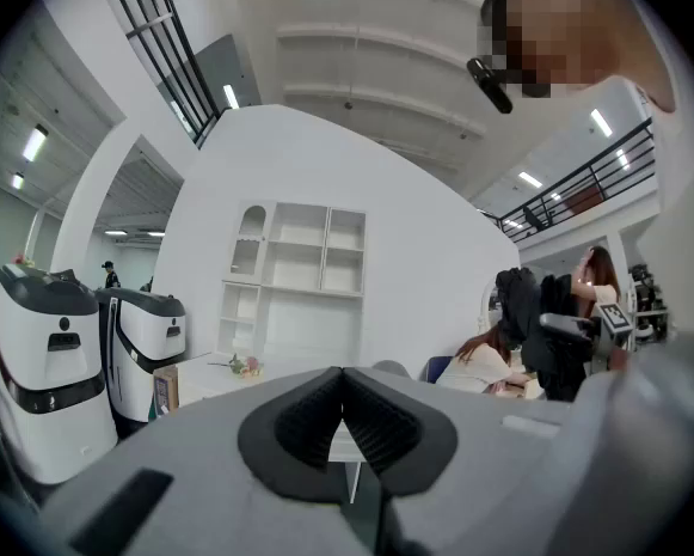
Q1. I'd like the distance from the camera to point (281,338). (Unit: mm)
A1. 1325

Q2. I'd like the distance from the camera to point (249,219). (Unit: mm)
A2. 1236

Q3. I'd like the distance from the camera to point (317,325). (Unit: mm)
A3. 1375

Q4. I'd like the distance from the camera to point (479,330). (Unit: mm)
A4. 1543

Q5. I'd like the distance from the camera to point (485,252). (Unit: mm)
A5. 1743

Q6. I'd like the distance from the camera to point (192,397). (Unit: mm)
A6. 648

